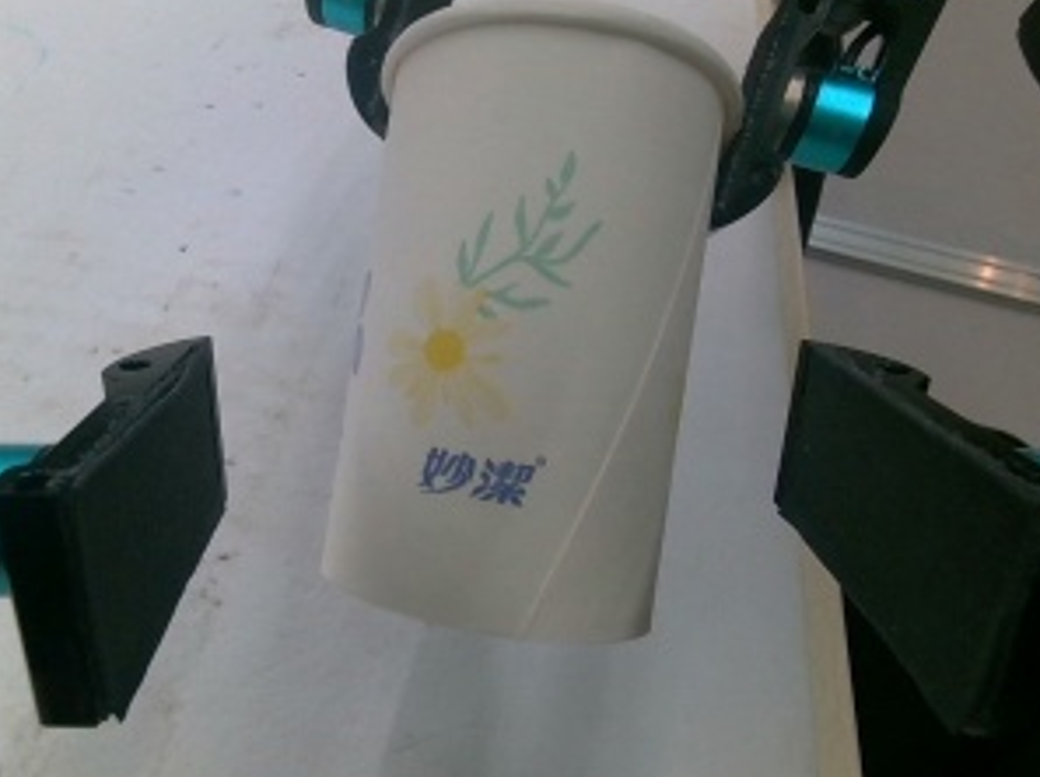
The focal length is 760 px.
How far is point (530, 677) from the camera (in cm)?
17.6
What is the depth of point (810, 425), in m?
0.097
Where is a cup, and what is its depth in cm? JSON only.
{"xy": [516, 337], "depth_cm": 10.0}
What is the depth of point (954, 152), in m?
1.216
